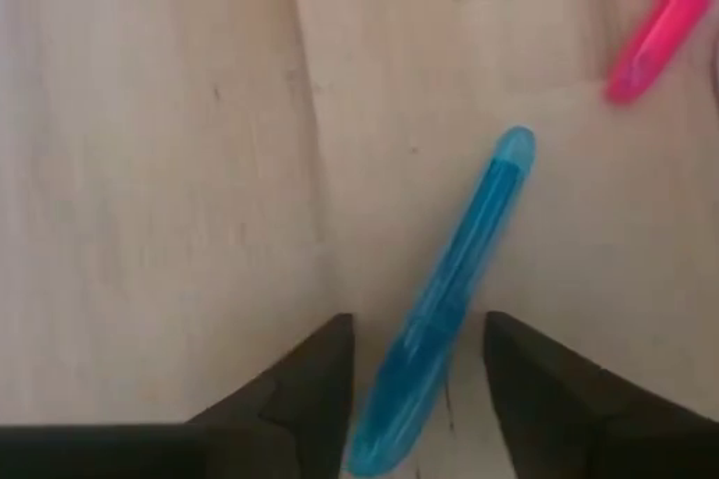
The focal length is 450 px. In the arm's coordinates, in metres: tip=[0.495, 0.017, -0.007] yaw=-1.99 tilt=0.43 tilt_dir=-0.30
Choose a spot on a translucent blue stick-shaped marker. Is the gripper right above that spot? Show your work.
Translucent blue stick-shaped marker: pixel (447, 295)
Going straight down, the gripper lands at: (423, 329)
Error right in the picture ≈ 0.005 m
Error up in the picture ≈ 0.008 m
Picture right, in the arm's axes = (cos(yaw), sin(yaw)) = (cos(-1.99), sin(-1.99)) = (-0.407, -0.913)
Picture up, in the arm's axes = (-sin(yaw), cos(yaw)) = (0.913, -0.407)
Move = error right * picture right + error up * picture up = 0.005 * (-0.407, -0.913) + 0.008 * (0.913, -0.407) = (0.005, -0.008) m
Goal = tip + move = (0.495, 0.017) + (0.005, -0.008) = (0.500, 0.009) m
Distance to move = sqrt(0.005^2 + (-0.008)^2) = 0.009 m
Lined up (within 0.02 m)? 0.009 < 0.02, so yes
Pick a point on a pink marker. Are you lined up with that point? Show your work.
Pink marker: pixel (652, 52)
Going straight down, the gripper lands at: (423, 329)
Error right in the picture ≈ 0.055 m
Error up in the picture ≈ 0.066 m
Picture right, in the arm's axes = (cos(yaw), sin(yaw)) = (cos(-1.99), sin(-1.99)) = (-0.407, -0.913)
Picture up, in the arm's axes = (-sin(yaw), cos(yaw)) = (0.913, -0.407)
Move = error right * picture right + error up * picture up = 0.055 * (-0.407, -0.913) + 0.066 * (0.913, -0.407) = (0.038, -0.077) m
Goal = tip + move = (0.495, 0.017) + (0.038, -0.077) = (0.533, -0.060) m
Distance to move = sqrt(0.038^2 + (-0.077)^2) = 0.086 m
Lined up (within 0.02 m)? 0.086 >= 0.02, so no
